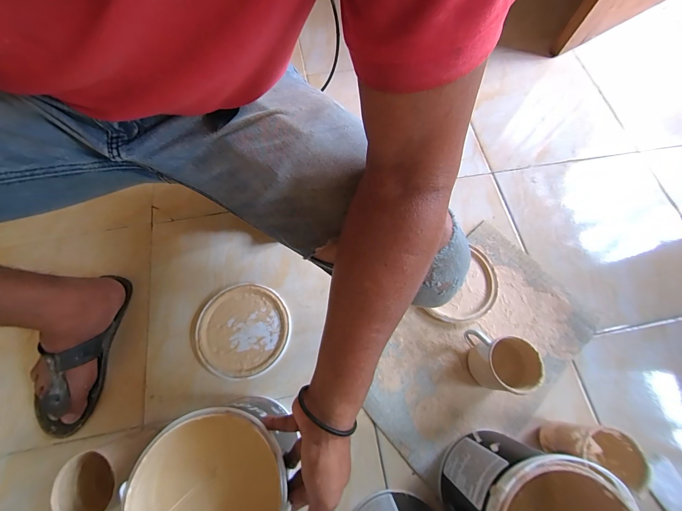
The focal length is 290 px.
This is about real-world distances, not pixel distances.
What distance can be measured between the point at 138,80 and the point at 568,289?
770 mm

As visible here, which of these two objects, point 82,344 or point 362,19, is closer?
point 362,19

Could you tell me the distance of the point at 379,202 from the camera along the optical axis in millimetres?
255

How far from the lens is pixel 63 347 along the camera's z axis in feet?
1.541

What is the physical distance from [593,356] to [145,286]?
91.0 centimetres

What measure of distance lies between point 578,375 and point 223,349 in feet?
2.234

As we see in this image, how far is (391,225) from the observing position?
0.251 metres

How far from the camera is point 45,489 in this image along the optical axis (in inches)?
19.21

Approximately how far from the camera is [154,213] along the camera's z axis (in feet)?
2.148

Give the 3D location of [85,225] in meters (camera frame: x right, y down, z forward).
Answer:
(-0.551, -0.065, 0.623)

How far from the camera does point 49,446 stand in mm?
510

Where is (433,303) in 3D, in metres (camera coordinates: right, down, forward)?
(0.108, 0.057, 0.337)

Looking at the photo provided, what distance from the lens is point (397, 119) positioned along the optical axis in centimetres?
20.0

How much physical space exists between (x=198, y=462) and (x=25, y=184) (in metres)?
0.391

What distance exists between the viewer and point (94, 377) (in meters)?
0.519

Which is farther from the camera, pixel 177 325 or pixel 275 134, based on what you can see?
pixel 177 325

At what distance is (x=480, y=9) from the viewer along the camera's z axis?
0.152 meters

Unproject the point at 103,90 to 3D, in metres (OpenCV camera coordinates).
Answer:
(-0.202, -0.140, 0.245)

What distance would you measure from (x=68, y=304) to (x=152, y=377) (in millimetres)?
186

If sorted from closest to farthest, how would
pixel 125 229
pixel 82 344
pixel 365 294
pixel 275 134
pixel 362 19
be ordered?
pixel 362 19 → pixel 365 294 → pixel 275 134 → pixel 82 344 → pixel 125 229

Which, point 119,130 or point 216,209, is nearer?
point 119,130

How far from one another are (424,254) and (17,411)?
29.45 inches

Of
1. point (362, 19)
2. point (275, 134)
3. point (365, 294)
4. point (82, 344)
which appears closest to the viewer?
point (362, 19)
